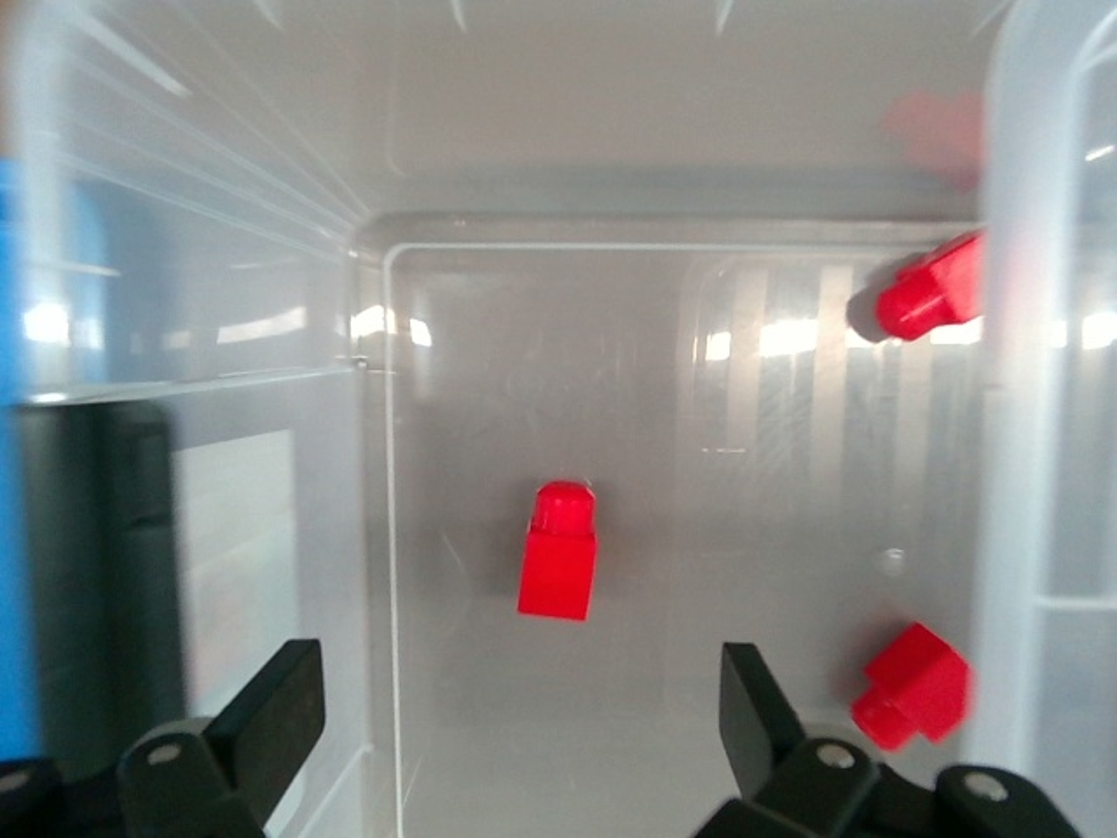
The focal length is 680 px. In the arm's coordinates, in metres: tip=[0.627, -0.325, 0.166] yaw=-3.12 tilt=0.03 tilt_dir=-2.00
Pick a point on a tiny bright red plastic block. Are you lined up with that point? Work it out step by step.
Tiny bright red plastic block: pixel (559, 552)
Spot straight below the gripper: (537, 550)
Offset right in the image ~ 0.009 m
Offset up in the image ~ -0.001 m
Image right, in the arm's axes = (cos(yaw), sin(yaw)) = (cos(-3.12), sin(-3.12)) = (-1.000, -0.022)
Image up, in the arm's axes = (-sin(yaw), cos(yaw)) = (0.022, -1.000)
Move = offset right * image right + offset up * image up = 0.009 * (-1.000, -0.022) + (-0.001) * (0.022, -1.000) = (-0.009, 0.001) m
Target = tip + move = (0.627, -0.325) + (-0.009, 0.001) = (0.618, -0.324) m
Distance to move = sqrt((-0.009)**2 + 0.001**2) = 0.009 m
Lined up (within 0.02 m)? 0.009 < 0.02, so yes
